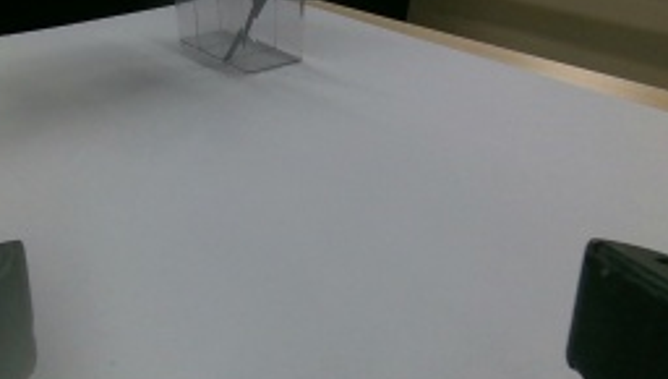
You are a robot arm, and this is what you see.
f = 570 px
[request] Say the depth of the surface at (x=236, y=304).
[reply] Roughly 23.5 centimetres from the viewpoint.
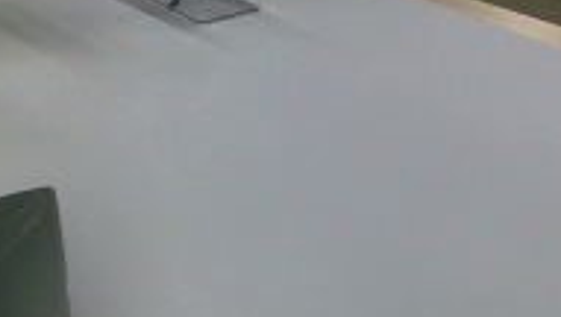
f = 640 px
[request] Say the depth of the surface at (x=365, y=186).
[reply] Roughly 29.6 centimetres from the viewpoint.
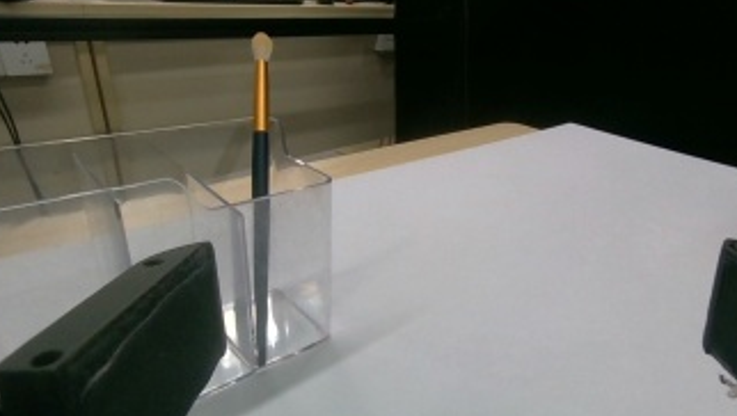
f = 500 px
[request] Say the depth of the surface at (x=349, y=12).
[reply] Roughly 163.3 centimetres from the viewpoint.
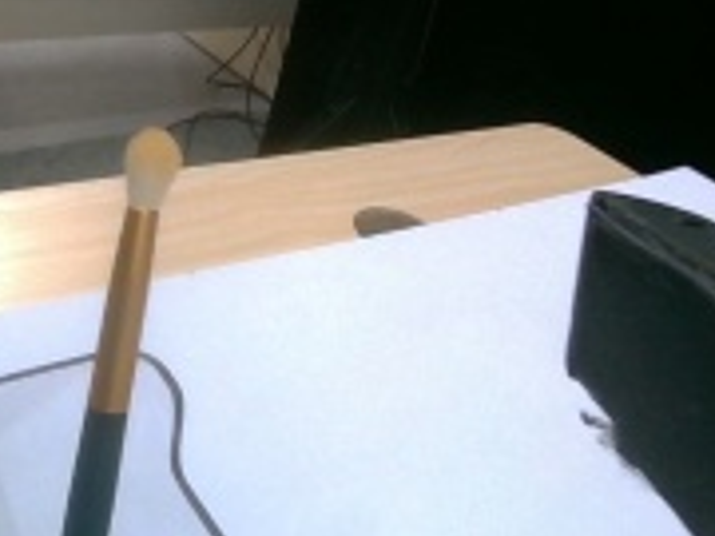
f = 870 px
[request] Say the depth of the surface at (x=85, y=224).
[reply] Roughly 38.0 centimetres from the viewpoint.
